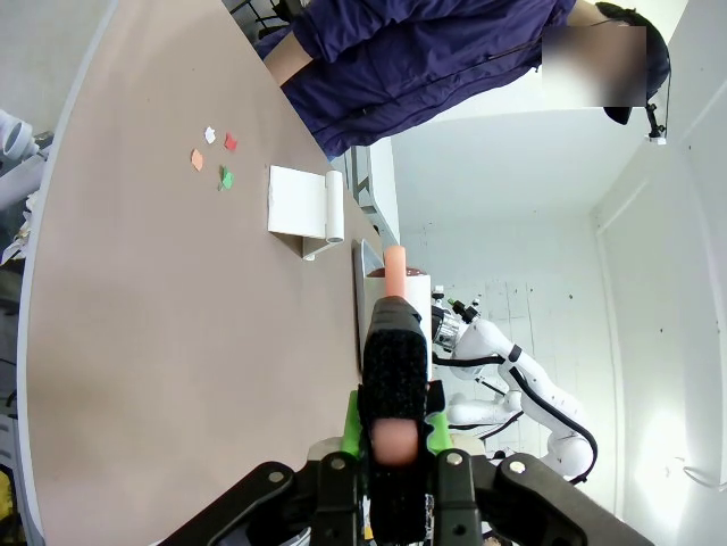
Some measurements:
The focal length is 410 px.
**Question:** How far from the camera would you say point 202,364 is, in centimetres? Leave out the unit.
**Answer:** 37.5

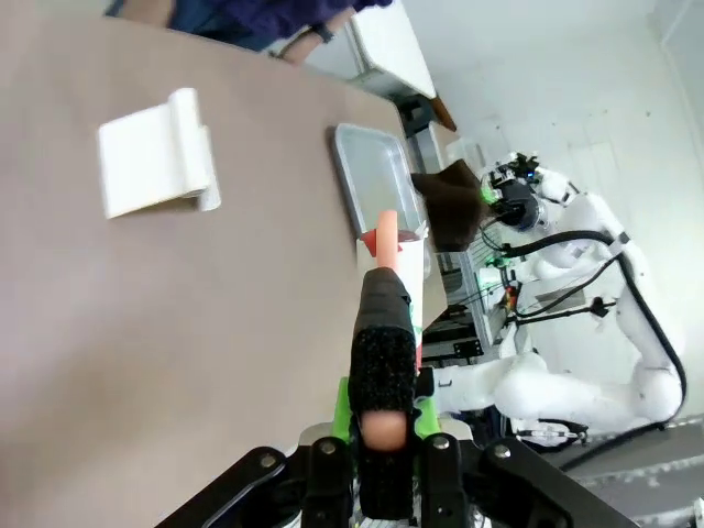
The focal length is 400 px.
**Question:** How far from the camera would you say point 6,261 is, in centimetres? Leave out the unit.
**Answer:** 25.5

